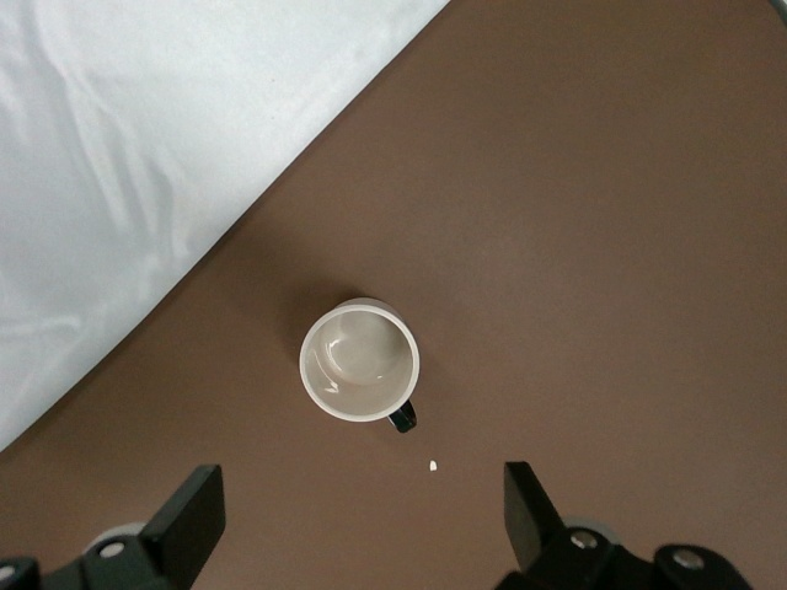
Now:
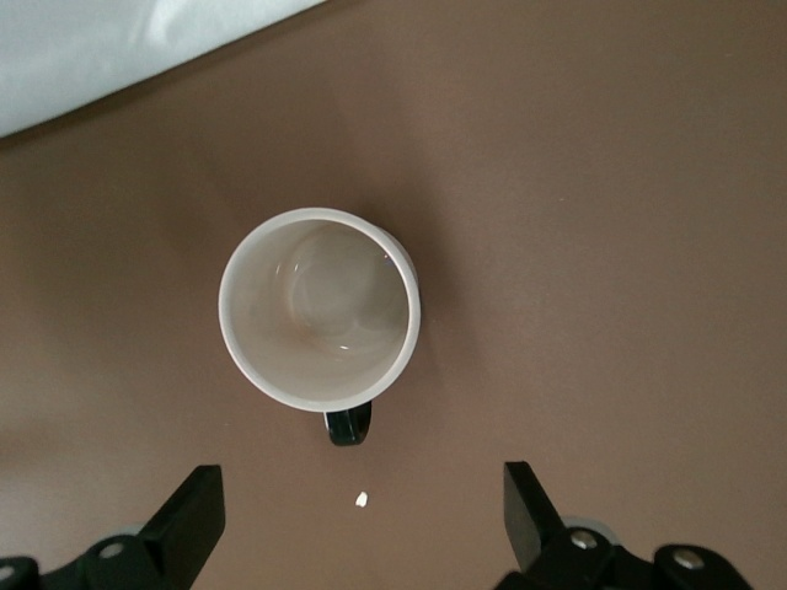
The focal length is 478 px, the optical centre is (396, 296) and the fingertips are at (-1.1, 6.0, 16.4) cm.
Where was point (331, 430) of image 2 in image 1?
[395, 424]
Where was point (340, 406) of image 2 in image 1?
[390, 411]
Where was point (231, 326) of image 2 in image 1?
[314, 392]
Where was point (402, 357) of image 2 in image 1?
[415, 367]
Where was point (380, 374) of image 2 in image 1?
[406, 383]
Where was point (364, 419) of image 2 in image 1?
[411, 411]
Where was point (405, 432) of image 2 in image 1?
[439, 410]
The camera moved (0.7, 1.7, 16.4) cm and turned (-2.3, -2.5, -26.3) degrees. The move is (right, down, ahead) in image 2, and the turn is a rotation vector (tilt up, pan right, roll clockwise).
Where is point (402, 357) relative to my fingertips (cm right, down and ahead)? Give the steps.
Same point in image 1: (415, 367)
Lens distortion: small
Corrected for the turn = (415, 367) rotated by (2.3, 2.5, 26.3) degrees = (406, 354)
Disparity in x = 406 - 402 = 4 px, too small to triangulate
Depth ≈ 22.2 cm
Right of the camera = (x - centre x) × depth / focal length = (402 - 396) × 22.2 / 478 = 0.3 cm
Down from the camera = (y - centre y) × depth / focal length = (357 - 296) × 22.2 / 478 = 2.8 cm
Offset = (right, down, depth) - fingertips = (0.3, 2.8, 22.2) - (-1.1, 6.0, 16.4) = (1.4, -3.2, 5.8) cm
If I closed now, would that point be between the fingertips? no
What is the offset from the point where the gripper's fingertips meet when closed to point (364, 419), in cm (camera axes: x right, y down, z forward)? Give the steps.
Same point in image 1: (411, 411)
Lens distortion: small
Corrected for the turn = (411, 411) rotated by (2.3, 2.5, 26.3) degrees = (383, 391)
Disparity in y = 391 - 419 = -28 px
Pixels from centre = 391 - 296 = 95 px
Depth = (focal length × move down - pixels from centre × move ahead) / disparity = (478 × 1.7 - 95 × 16.4) / (-28) = (812.6 - 1558) / (-28) = -745.4 / (-28) = 26.6 cm
Right of the camera = (x - centre x) × depth / focal length = (364 - 396) × 26.6 / 478 = -1.8 cm
Down from the camera = (y - centre y) × depth / focal length = (419 - 296) × 26.6 / 478 = 6.8 cm
Offset = (right, down, depth) - fingertips = (-1.8, 6.8, 26.6) - (-1.1, 6.0, 16.4) = (-0.7, 0.8, 10.2) cm
If I closed now, would that point be between the fingertips? no
